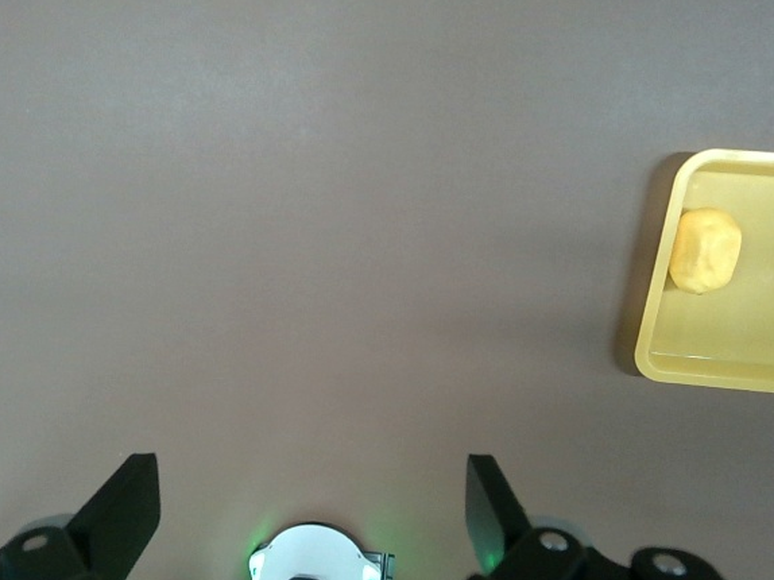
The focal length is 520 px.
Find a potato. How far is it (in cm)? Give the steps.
Pixel: (707, 248)
Edge pixels: (696, 292), (715, 210)
Size in pixels = sqrt((715 - 696)^2 + (292 - 210)^2) = 84 px
True size: about 8.9 cm
Distance from the camera = focal length * true size / size in pixels = 520 * 8.9 / 84 = 55.1 cm
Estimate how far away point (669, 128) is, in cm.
55.5
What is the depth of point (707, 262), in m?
0.540
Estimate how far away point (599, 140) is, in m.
0.565
